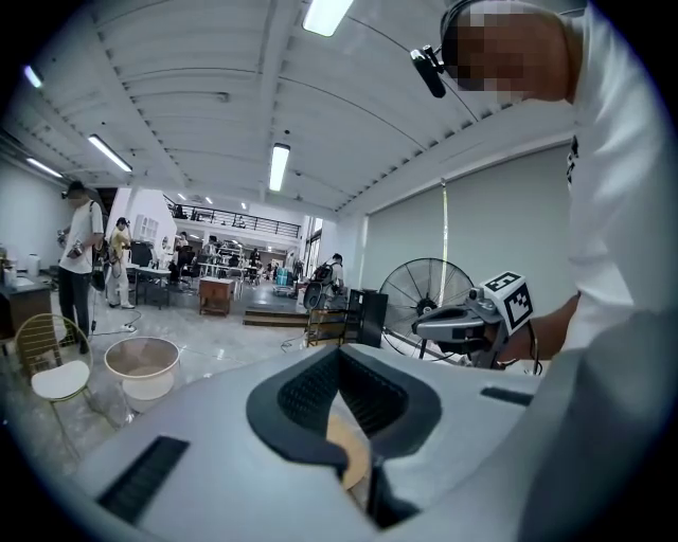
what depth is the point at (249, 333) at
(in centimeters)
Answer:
about 264.4 centimeters
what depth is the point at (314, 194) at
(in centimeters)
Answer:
about 357.5 centimeters
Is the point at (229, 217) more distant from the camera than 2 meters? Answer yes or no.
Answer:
yes
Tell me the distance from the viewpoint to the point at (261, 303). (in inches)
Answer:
about 164.4 inches
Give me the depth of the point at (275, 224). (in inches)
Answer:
about 190.5 inches
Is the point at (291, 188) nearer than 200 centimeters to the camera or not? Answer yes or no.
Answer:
no
